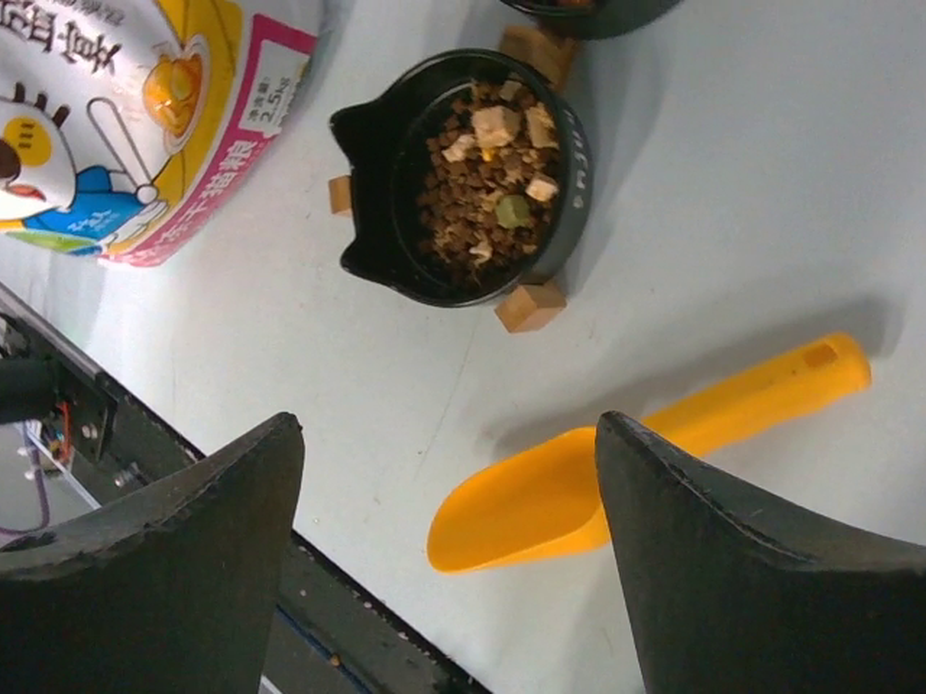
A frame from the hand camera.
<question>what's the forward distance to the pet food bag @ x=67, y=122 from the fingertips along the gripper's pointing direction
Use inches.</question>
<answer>8.1 inches.</answer>
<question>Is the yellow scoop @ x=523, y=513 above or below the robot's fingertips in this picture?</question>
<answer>Below.</answer>
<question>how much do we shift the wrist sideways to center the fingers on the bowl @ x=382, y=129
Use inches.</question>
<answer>1.4 inches to the left.</answer>
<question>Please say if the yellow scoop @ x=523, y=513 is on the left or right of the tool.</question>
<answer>Right.</answer>
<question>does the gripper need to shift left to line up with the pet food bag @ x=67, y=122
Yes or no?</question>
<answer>Yes.</answer>
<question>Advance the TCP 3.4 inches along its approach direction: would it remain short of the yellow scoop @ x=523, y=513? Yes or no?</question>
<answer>No.</answer>
